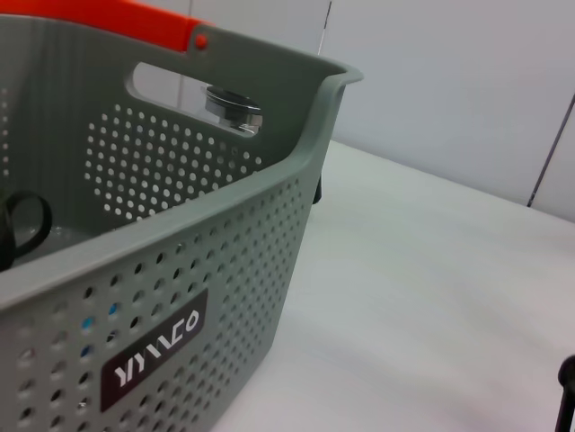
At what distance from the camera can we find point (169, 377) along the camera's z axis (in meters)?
0.218

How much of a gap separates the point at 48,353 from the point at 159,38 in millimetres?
283

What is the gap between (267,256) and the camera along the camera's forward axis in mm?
278

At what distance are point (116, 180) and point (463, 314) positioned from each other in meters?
0.314

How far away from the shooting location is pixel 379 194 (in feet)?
2.387

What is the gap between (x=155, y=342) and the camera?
198 mm

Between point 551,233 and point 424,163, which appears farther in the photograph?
point 424,163

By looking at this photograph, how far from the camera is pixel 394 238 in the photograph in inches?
23.74

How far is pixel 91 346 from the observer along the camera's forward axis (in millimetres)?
166

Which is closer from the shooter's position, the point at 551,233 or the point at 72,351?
the point at 72,351

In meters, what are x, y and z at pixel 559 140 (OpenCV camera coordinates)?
(0.403, -0.114, 0.802)

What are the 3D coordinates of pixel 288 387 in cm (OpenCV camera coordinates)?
(0.5, 10.7, 34.9)

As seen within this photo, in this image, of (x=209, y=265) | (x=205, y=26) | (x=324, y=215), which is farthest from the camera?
(x=324, y=215)

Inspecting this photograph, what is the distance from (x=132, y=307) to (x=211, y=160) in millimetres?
223

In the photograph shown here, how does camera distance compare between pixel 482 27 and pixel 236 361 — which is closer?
pixel 236 361

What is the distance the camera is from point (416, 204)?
28.37 inches

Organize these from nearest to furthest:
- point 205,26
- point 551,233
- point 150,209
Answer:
point 205,26 < point 150,209 < point 551,233

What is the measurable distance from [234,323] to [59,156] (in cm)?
24.3

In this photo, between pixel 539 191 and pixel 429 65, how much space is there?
25.4 cm

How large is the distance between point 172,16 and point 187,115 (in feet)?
0.218

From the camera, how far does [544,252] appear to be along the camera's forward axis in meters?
0.659

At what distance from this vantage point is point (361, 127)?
36.24 inches

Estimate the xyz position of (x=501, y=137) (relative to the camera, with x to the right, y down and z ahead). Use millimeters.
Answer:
(333, -125, 833)
